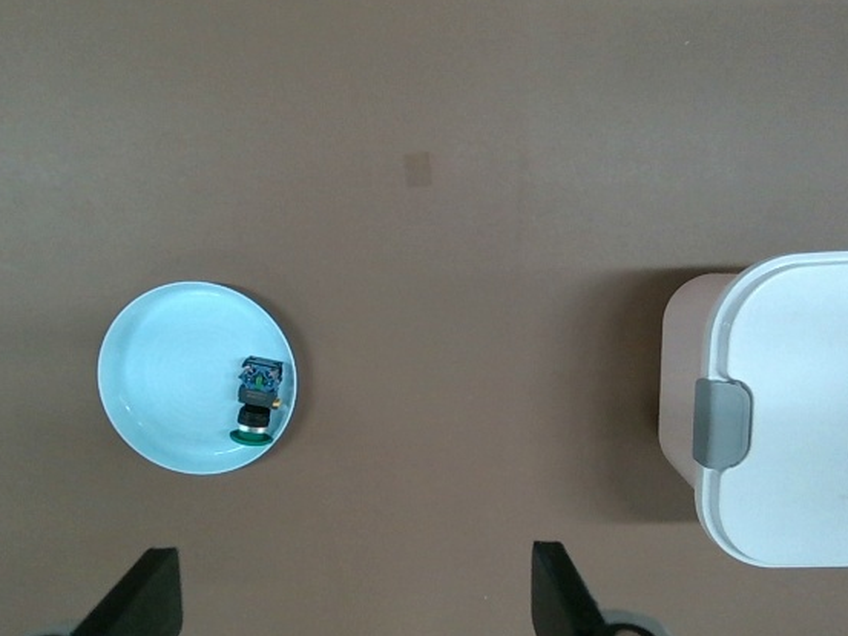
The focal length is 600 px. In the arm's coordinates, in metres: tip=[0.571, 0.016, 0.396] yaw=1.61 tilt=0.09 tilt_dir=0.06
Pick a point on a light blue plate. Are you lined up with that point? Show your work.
Light blue plate: pixel (175, 347)
Where the gripper would land: (385, 321)
Error right in the picture ≈ -0.200 m
Error up in the picture ≈ -0.019 m
Picture right, in the arm's axes = (cos(yaw), sin(yaw)) = (cos(1.61), sin(1.61)) = (-0.039, 0.999)
Picture up, in the arm's axes = (-sin(yaw), cos(yaw)) = (-0.999, -0.039)
Move = error right · picture right + error up · picture up = -0.200 · (-0.039, 0.999) + (-0.019) · (-0.999, -0.039) = (0.027, -0.199) m
Target = tip + move = (0.571, 0.016) + (0.027, -0.199) = (0.598, -0.183) m
Distance to move = √(0.027² + (-0.199)²) = 0.201 m
Lined up (within 0.02 m)? 0.201 ≥ 0.02, so no
